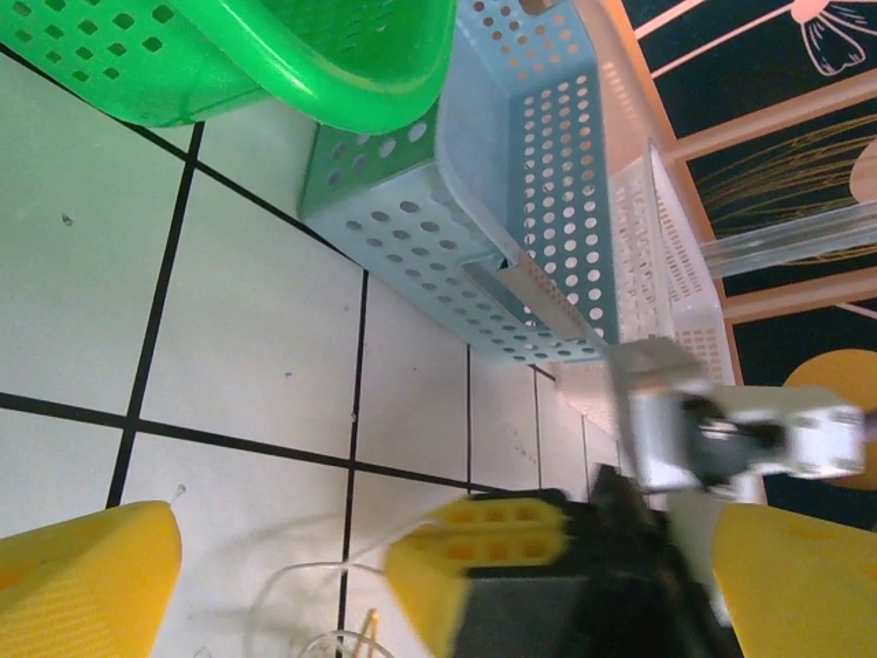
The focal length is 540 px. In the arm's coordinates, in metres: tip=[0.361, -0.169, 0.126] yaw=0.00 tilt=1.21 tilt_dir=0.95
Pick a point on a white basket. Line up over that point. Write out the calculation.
White basket: at (668, 298)
Spot straight below the gripper: (97, 539)
Error right in the picture ≈ 0.304 m
Error up in the picture ≈ 0.172 m
Picture right, in the arm's axes = (cos(yaw), sin(yaw)) = (cos(0.00), sin(0.00)) = (1.000, 0.000)
Picture up, in the arm's axes = (-sin(yaw), cos(yaw)) = (0.000, 1.000)
Move = error right * picture right + error up * picture up = 0.304 * (1.000, 0.000) + 0.172 * (0.000, 1.000) = (0.304, 0.172) m
New position = tip + move = (0.361, -0.169) + (0.304, 0.172) = (0.665, 0.003) m
Length of the move = sqrt(0.304^2 + 0.172^2) = 0.349 m
Lined up already (within 0.02 m)? 0.349 >= 0.02, so no
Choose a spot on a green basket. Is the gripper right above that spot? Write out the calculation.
Green basket: at (126, 55)
Spot straight below the gripper: (97, 539)
Error right in the picture ≈ -0.044 m (as if seen from straight overhead; perspective puts the point's pixel right of the landing spot)
Error up in the picture ≈ 0.118 m
Picture right, in the arm's axes = (cos(yaw), sin(yaw)) = (cos(0.00), sin(0.00)) = (1.000, 0.000)
Picture up, in the arm's axes = (-sin(yaw), cos(yaw)) = (0.000, 1.000)
Move = error right * picture right + error up * picture up = -0.044 * (1.000, 0.000) + 0.118 * (0.000, 1.000) = (-0.044, 0.118) m
New position = tip + move = (0.361, -0.169) + (-0.044, 0.118) = (0.317, -0.051) m
Length of the move = sqrt((-0.044)^2 + 0.118^2) = 0.126 m
Lined up (within 0.02 m)? 0.126 >= 0.02, so no
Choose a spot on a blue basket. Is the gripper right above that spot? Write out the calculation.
Blue basket: at (485, 225)
Spot straight below the gripper: (97, 539)
Error right in the picture ≈ 0.075 m
Error up in the picture ≈ 0.115 m
Picture right, in the arm's axes = (cos(yaw), sin(yaw)) = (cos(0.00), sin(0.00)) = (1.000, 0.000)
Picture up, in the arm's axes = (-sin(yaw), cos(yaw)) = (0.000, 1.000)
Move = error right * picture right + error up * picture up = 0.075 * (1.000, 0.000) + 0.115 * (0.000, 1.000) = (0.075, 0.115) m
New position = tip + move = (0.361, -0.169) + (0.075, 0.115) = (0.436, -0.054) m
Length of the move = sqrt(0.075^2 + 0.115^2) = 0.137 m
Lined up (within 0.02 m)? 0.137 >= 0.02, so no
